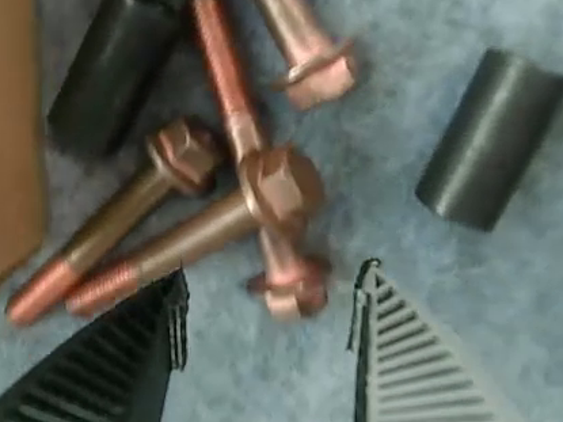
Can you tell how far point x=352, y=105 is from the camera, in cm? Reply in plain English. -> Along the camera's viewing axis, point x=352, y=105 is 14.4 cm out.
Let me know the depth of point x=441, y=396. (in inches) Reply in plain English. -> Looking through the camera, point x=441, y=396 is about 3.6 in away.
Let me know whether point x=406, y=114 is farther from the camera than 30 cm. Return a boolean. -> False
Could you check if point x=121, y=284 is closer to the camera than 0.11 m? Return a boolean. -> False
